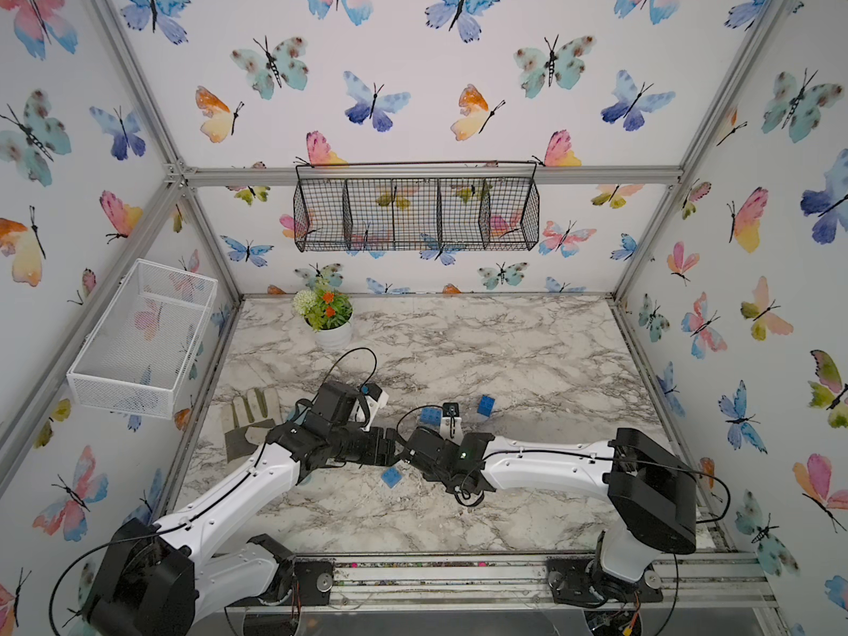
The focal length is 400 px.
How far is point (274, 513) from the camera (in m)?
0.84
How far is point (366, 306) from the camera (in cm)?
122.6
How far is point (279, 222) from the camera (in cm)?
106.9
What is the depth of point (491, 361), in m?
1.08
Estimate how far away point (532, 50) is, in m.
0.78
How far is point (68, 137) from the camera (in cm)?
68.3
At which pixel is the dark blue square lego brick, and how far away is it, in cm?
(487, 404), 95.6 cm
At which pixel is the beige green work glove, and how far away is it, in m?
(253, 415), 0.968 m
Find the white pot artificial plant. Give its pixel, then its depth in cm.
(329, 316), 99.0 cm
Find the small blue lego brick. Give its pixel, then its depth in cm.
(392, 475), 87.1 cm
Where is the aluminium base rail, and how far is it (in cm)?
(722, 582), 76.3 cm
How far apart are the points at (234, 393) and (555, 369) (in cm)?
83.0
